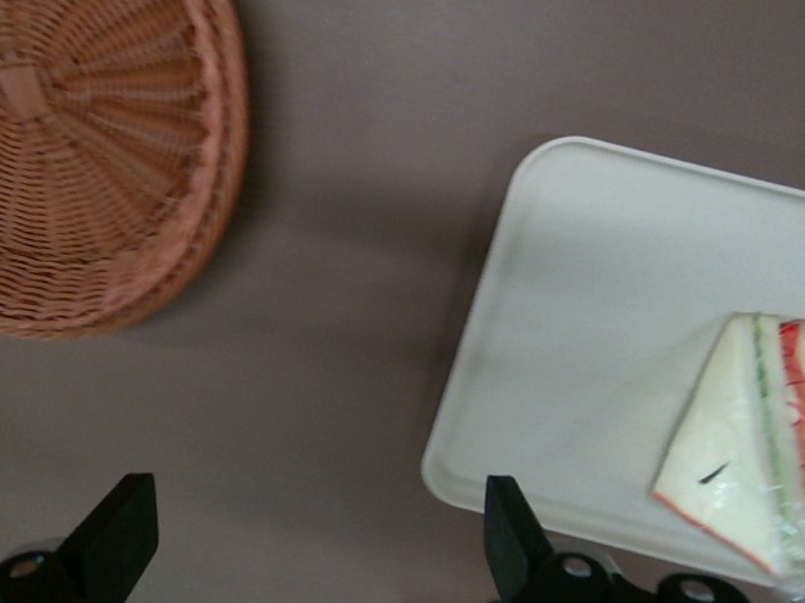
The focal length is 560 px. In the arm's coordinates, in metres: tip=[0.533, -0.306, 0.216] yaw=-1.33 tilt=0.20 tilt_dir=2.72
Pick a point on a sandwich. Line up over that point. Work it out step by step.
Sandwich: pixel (753, 438)
Going straight down, the gripper lands at: (386, 279)
Gap right in the image ≈ 0.210 m
Gap up in the image ≈ -0.070 m
Image right, in the arm's axes = (cos(yaw), sin(yaw)) = (cos(-1.33), sin(-1.33)) = (0.238, -0.971)
Image up, in the arm's axes = (-sin(yaw), cos(yaw)) = (0.971, 0.238)
Move = gap right × image right + gap up × image up = 0.210 × (0.238, -0.971) + (-0.070) × (0.971, 0.238) = (-0.018, -0.221) m
Target = tip + move = (0.533, -0.306) + (-0.018, -0.221) = (0.515, -0.527) m
Length of the move = √((-0.018)² + (-0.221)²) = 0.222 m
Lined up to begin with (within 0.02 m)? 0.222 ≥ 0.02, so no
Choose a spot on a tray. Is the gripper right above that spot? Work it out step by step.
Tray: pixel (579, 268)
Going straight down, the gripper lands at: (386, 279)
Gap right in the image ≈ 0.120 m
Gap up in the image ≈ 0.011 m
Image right, in the arm's axes = (cos(yaw), sin(yaw)) = (cos(-1.33), sin(-1.33)) = (0.238, -0.971)
Image up, in the arm's axes = (-sin(yaw), cos(yaw)) = (0.971, 0.238)
Move = gap right × image right + gap up × image up = 0.120 × (0.238, -0.971) + 0.011 × (0.971, 0.238) = (0.039, -0.114) m
Target = tip + move = (0.533, -0.306) + (0.039, -0.114) = (0.572, -0.420) m
Length of the move = √(0.039² + (-0.114)²) = 0.120 m
Lined up (within 0.02 m)? 0.120 ≥ 0.02, so no
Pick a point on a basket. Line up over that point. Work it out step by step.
Basket: pixel (32, 121)
Going straight down, the gripper lands at: (386, 279)
Gap right in the image ≈ -0.216 m
Gap up in the image ≈ 0.100 m
Image right, in the arm's axes = (cos(yaw), sin(yaw)) = (cos(-1.33), sin(-1.33)) = (0.238, -0.971)
Image up, in the arm's axes = (-sin(yaw), cos(yaw)) = (0.971, 0.238)
Move = gap right × image right + gap up × image up = -0.216 × (0.238, -0.971) + 0.100 × (0.971, 0.238) = (0.046, 0.234) m
Target = tip + move = (0.533, -0.306) + (0.046, 0.234) = (0.579, -0.072) m
Length of the move = √(0.046² + 0.234²) = 0.238 m
Lined up to begin with (within 0.02 m)? 0.238 ≥ 0.02, so no
